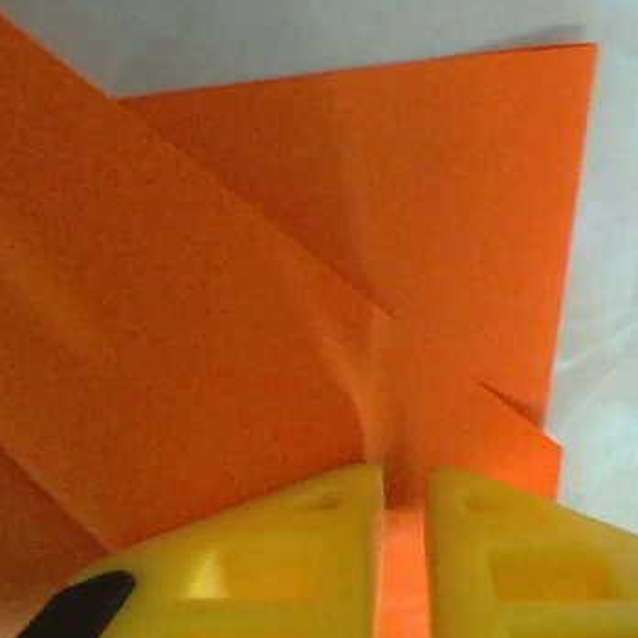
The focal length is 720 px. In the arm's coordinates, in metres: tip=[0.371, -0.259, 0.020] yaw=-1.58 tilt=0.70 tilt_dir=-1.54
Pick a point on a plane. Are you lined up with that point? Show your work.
Plane: pixel (193, 307)
Going straight down, the gripper lands at: (395, 492)
Gap right in the image ≈ -0.023 m
Gap up in the image ≈ 0.036 m
Image right, in the arm's axes = (cos(yaw), sin(yaw)) = (cos(-1.58), sin(-1.58)) = (-0.009, -1.000)
Image up, in the arm's axes = (-sin(yaw), cos(yaw)) = (1.000, -0.009)
Move = gap right × image right + gap up × image up = -0.023 × (-0.009, -1.000) + 0.036 × (1.000, -0.009) = (0.036, 0.023) m
Goal = tip + move = (0.371, -0.259) + (0.036, 0.023) = (0.407, -0.236) m
Distance to move = √(0.036² + 0.023²) = 0.043 m
Lined up (within 0.02 m)? 0.043 ≥ 0.02, so no
